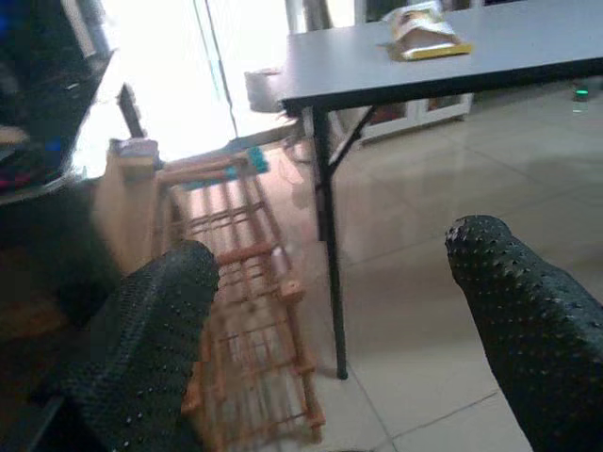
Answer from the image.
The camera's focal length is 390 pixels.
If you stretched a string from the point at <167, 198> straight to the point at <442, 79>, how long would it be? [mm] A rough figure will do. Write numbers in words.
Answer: Five hundred seventy-nine millimetres
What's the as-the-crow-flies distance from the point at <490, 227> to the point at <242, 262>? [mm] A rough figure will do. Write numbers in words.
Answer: Five hundred thirty-seven millimetres
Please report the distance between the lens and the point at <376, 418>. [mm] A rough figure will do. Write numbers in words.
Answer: Seven hundred ninety-five millimetres
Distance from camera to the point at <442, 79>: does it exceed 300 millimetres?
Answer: Yep
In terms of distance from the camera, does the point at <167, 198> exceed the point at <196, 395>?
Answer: Yep
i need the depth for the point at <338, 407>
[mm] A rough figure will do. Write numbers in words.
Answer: Eight hundred twenty-two millimetres
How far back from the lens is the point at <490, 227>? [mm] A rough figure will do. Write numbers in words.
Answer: Eighty-six millimetres
